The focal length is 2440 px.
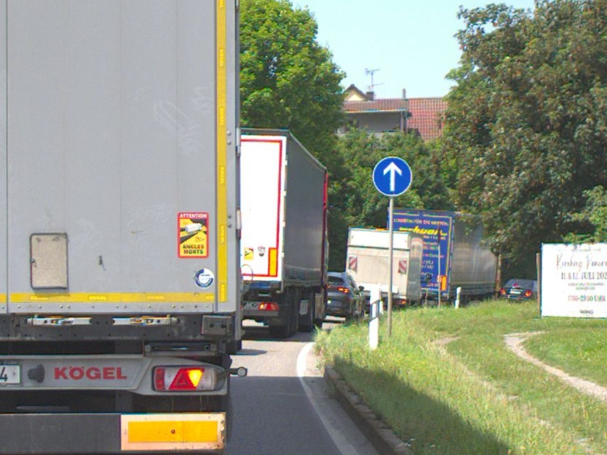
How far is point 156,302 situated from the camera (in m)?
13.2

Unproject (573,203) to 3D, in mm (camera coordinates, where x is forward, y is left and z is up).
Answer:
(62269, -6835, 603)

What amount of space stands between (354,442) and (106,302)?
20.9 feet

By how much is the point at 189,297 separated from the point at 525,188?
49.5 meters

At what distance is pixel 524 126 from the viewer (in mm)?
62864

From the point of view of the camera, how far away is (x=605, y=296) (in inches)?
2310

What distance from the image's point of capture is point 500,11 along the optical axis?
71.4 meters

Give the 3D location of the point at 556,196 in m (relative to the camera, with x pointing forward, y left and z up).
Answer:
(62.61, -6.46, 0.77)

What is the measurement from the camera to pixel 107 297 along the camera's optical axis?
13111mm

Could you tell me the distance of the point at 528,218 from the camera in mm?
64240

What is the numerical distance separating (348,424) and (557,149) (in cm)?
4232

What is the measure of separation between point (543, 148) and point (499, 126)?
28.2 ft

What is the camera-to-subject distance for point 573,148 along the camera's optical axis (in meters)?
62.4

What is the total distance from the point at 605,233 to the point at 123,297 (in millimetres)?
46577

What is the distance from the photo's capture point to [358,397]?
25065 millimetres

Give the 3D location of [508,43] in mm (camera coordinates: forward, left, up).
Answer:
(71005, -5923, 5307)

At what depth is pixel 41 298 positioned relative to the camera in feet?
43.0
